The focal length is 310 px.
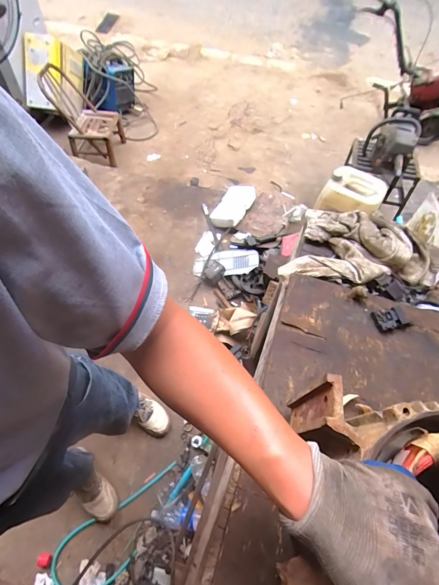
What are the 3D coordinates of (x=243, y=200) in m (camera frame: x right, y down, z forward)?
(0.143, -0.546, 1.852)

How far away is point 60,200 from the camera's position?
193mm

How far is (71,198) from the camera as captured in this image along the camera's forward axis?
0.667ft

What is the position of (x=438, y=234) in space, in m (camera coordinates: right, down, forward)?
(0.912, -0.242, 1.301)

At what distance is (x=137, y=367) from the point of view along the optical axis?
33.6 cm

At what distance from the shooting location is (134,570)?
41.81 inches

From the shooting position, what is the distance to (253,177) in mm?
2283

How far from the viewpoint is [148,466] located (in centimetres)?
122.8

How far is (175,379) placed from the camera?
0.30 meters

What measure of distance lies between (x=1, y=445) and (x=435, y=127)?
2860 mm

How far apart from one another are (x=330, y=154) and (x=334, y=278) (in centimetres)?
207.7

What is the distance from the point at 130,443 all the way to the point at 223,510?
0.91 metres

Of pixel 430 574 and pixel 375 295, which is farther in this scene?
pixel 375 295

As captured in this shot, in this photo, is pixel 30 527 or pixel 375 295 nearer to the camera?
pixel 375 295

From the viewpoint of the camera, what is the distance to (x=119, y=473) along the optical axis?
120.4 cm

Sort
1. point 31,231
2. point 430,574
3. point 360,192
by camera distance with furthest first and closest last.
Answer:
point 360,192
point 430,574
point 31,231

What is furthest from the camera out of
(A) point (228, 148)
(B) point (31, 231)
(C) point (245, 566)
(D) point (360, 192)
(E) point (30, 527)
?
(A) point (228, 148)

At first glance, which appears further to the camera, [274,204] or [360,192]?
[274,204]

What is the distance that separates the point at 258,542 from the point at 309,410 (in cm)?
21.6

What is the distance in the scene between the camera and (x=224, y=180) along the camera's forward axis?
7.466 ft

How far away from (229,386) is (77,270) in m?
0.17

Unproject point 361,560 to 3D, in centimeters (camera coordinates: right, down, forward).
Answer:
(10.2, 19.3, 22.6)

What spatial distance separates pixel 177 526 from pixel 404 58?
274.4cm
